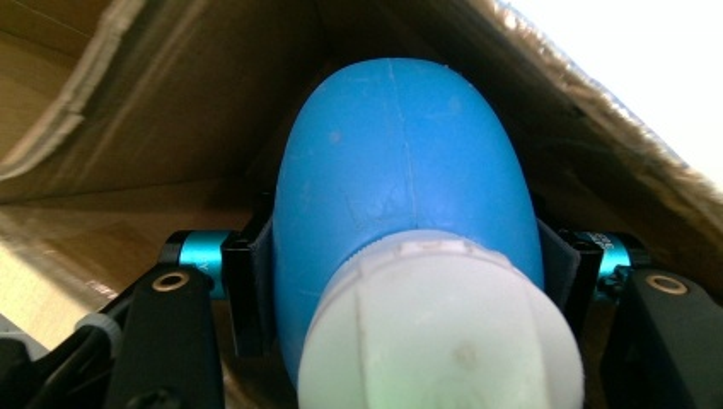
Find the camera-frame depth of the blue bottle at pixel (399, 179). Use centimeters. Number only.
7.8
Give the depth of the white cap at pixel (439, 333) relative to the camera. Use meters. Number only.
0.053
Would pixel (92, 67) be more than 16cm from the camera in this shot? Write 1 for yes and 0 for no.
0
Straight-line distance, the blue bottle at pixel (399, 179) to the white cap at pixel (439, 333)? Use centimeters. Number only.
3.5
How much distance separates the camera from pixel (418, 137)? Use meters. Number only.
0.083
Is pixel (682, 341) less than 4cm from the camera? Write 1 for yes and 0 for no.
0
